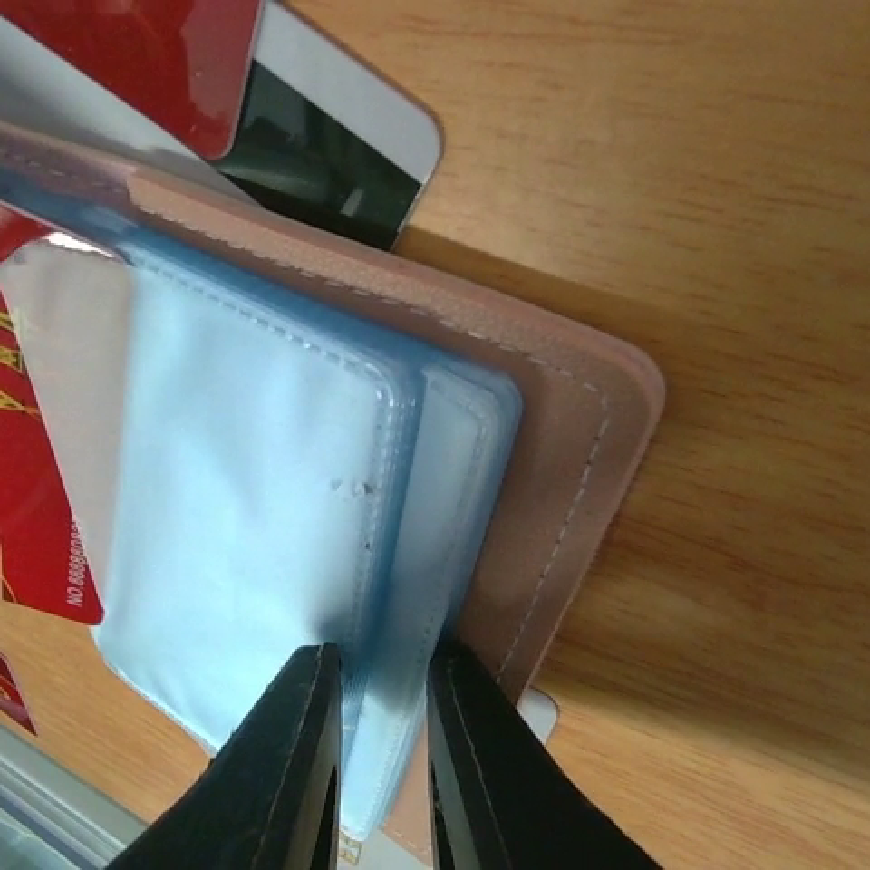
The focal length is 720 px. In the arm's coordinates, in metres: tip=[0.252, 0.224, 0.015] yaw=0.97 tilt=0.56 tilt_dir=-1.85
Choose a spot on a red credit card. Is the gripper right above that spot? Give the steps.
Red credit card: at (173, 58)
Where the gripper would land: (383, 682)
Gap right in the picture ≈ -0.027 m
Gap up in the picture ≈ 0.073 m
Picture right, in the arm's axes = (cos(yaw), sin(yaw)) = (cos(0.97), sin(0.97)) = (0.565, 0.825)
Picture up, in the arm's axes = (-sin(yaw), cos(yaw)) = (-0.825, 0.565)
Move = gap right · picture right + gap up · picture up = -0.027 · (0.565, 0.825) + 0.073 · (-0.825, 0.565) = (-0.075, 0.019) m
Target = tip + move = (0.252, 0.224) + (-0.075, 0.019) = (0.177, 0.243) m
Distance to move = √((-0.075)² + 0.019²) = 0.077 m
Lined up (within 0.02 m)? 0.077 ≥ 0.02, so no
